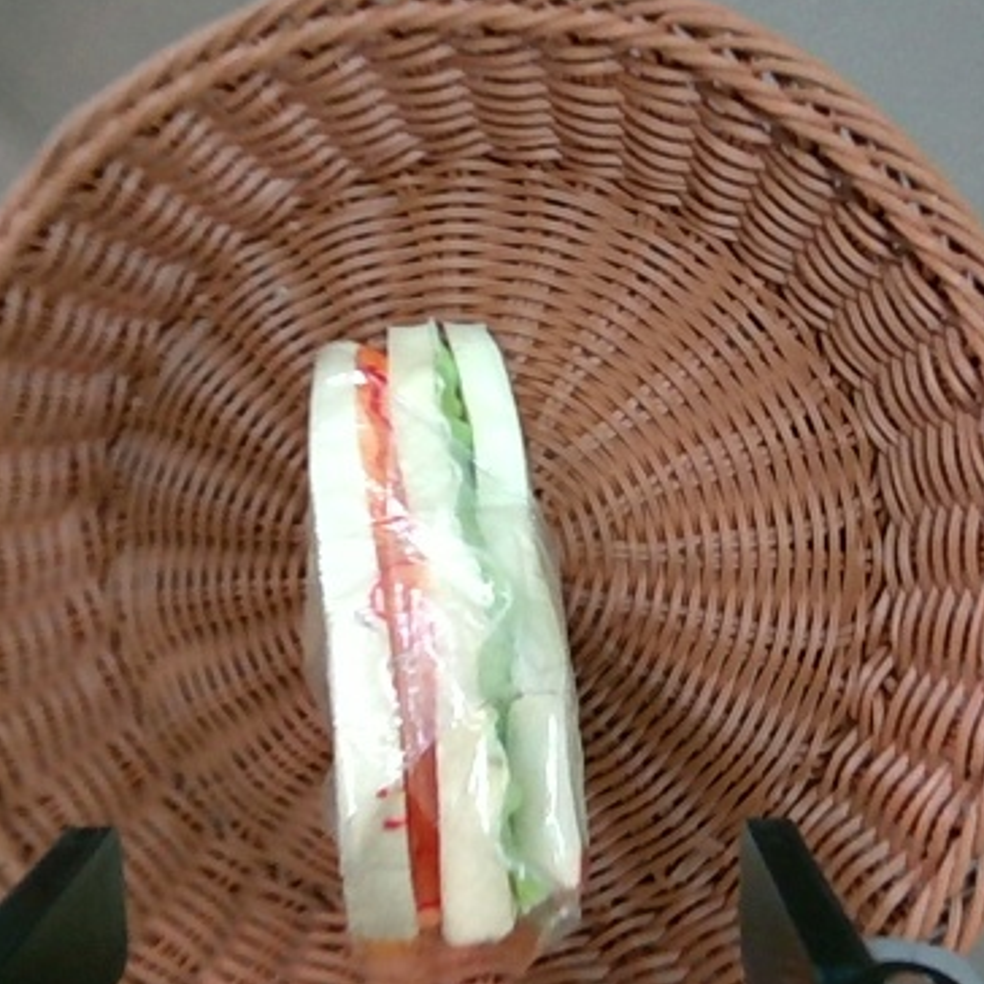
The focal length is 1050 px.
Q: Suppose a robot must pull the basket at column 820, row 385, not push it, so it ends up further off-centre in the image. Which side of the basket at column 820, row 385 should the gripper hold, right or left?
(A) left
(B) right
A: B
Q: If this photo were flipped left-to-right, on which side would the basket at column 820, row 385 appear, left or right?
(A) left
(B) right
A: A
